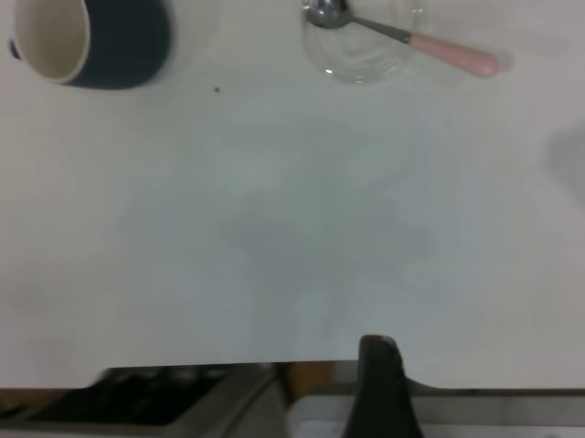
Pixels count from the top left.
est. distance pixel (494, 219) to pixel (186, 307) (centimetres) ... 30
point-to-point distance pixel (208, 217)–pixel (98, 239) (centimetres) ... 14
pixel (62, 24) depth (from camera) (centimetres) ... 41
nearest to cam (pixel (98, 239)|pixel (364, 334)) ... pixel (364, 334)
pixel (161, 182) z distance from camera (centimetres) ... 51
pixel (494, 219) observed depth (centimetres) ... 38
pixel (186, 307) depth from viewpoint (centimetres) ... 54
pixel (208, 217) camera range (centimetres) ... 49
